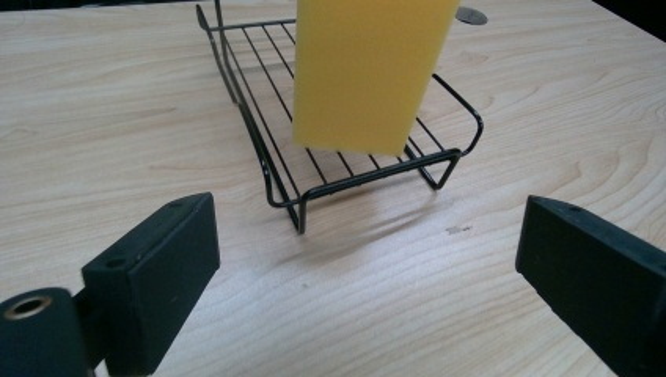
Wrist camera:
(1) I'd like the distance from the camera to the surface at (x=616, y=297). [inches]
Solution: Its depth is about 2.6 in.
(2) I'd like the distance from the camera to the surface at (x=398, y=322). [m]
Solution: It's about 0.189 m away.
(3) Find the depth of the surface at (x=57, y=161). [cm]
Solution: About 22.5 cm.
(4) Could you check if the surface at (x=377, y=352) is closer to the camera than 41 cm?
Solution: yes
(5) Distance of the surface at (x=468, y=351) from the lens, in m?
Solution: Roughly 0.184 m.
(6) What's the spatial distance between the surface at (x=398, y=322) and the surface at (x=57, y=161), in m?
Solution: Around 0.241 m.
